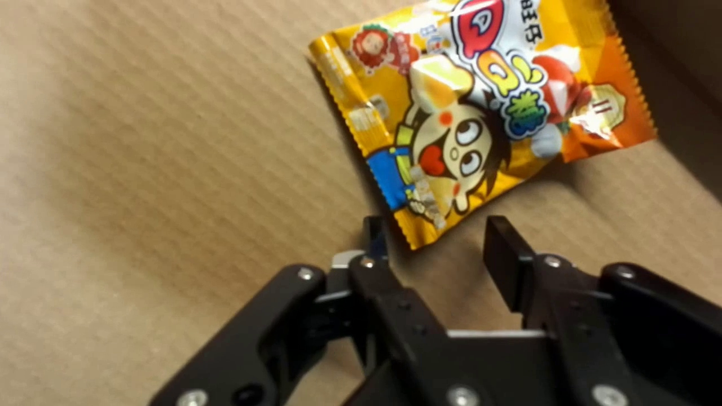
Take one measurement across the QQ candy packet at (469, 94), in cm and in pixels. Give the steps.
True size: about 11.0 cm
Edges: (358, 148), (614, 26)
Size in the image = sqrt((614 - 358)^2 + (148 - 26)^2) = 284 px
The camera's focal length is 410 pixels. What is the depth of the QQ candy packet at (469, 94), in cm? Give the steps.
Distance from the camera = focal length * true size / size in the image = 410 * 11.0 / 284 = 15.9 cm
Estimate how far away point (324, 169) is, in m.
0.170
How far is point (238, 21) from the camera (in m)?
0.164
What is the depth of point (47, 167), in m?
0.158
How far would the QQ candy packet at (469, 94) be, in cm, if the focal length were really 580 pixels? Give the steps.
Distance from the camera = focal length * true size / size in the image = 580 * 11.0 / 284 = 22.5 cm
